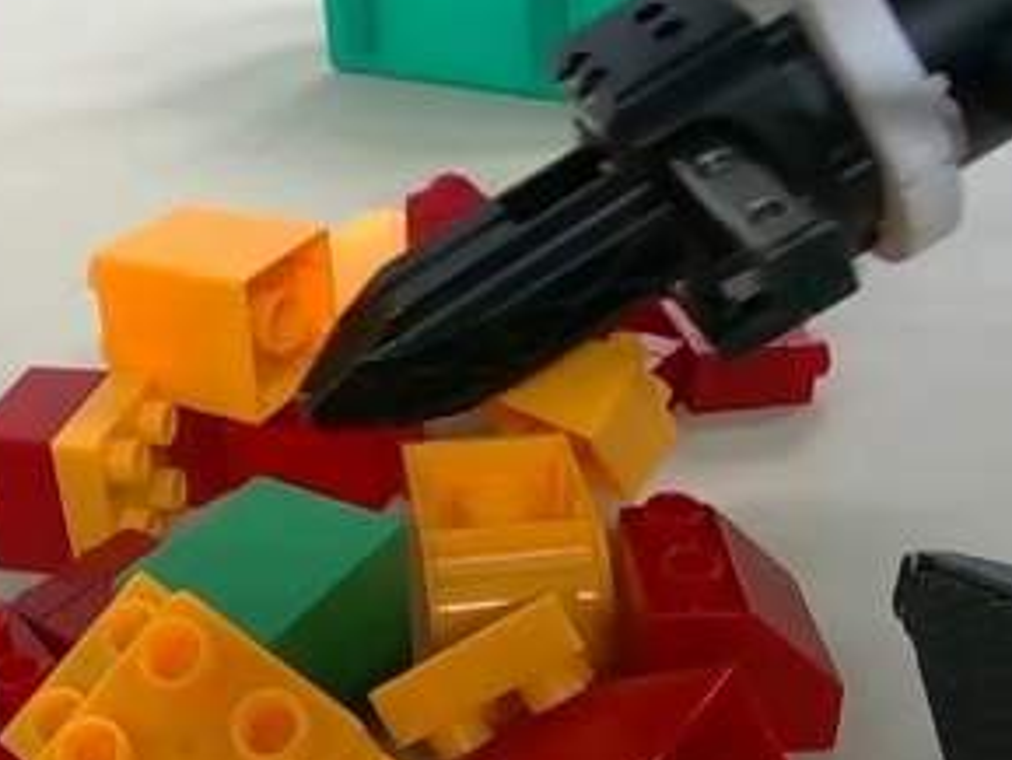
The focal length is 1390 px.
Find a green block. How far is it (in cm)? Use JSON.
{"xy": [306, 569], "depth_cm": 21.0}
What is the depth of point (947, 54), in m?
0.224
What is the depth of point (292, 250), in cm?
25.7
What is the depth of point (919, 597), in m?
0.102
